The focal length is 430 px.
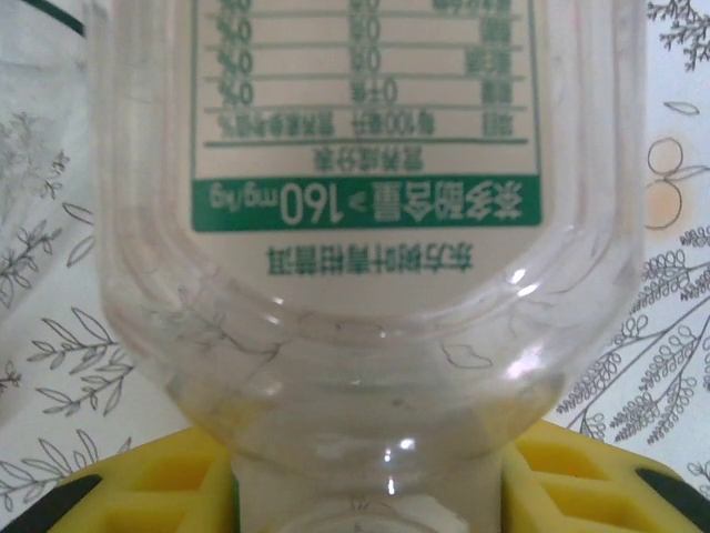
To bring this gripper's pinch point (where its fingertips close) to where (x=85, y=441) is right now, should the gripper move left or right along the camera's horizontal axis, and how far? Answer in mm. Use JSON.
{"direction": "left", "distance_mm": 62}

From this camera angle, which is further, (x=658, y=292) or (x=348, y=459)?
(x=658, y=292)

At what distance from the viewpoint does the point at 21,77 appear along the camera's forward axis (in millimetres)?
90

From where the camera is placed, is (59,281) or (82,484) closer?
(82,484)

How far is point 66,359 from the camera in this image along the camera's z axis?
0.093 metres

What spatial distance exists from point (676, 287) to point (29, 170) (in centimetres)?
14.5

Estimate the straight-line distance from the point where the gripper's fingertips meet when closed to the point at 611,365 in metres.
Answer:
0.058

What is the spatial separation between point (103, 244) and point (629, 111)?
119 mm

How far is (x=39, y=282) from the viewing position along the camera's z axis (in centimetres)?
9.2

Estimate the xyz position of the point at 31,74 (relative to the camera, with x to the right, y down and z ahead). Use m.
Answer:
(-0.069, -0.040, 0.090)

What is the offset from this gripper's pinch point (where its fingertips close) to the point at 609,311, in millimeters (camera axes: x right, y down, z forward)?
(54, -24, 2)

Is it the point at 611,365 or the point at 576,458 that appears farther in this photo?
the point at 611,365

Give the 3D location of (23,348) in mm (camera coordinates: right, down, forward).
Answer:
(-72, 17, 92)

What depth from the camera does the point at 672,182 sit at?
0.097m

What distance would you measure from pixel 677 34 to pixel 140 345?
0.441 ft

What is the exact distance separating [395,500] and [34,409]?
0.082m

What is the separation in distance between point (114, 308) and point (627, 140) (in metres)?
0.117

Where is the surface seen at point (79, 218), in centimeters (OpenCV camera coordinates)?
(-6.0, -1.0, 9.2)

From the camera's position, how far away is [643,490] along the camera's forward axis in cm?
5.8

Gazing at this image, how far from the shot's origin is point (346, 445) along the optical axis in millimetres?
64

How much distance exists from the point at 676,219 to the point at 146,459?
118 mm

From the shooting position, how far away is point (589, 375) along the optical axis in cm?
9.9

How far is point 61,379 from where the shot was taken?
0.306ft

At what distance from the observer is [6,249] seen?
0.091 m
